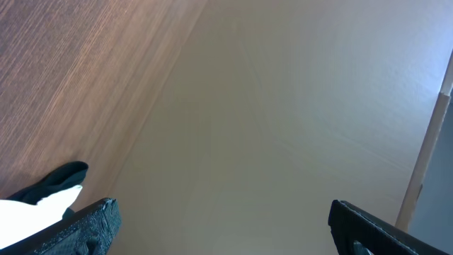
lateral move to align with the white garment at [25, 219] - Left 0.20 m
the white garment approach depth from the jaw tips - 0.10 m
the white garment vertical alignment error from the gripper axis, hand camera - Down 0.11 m
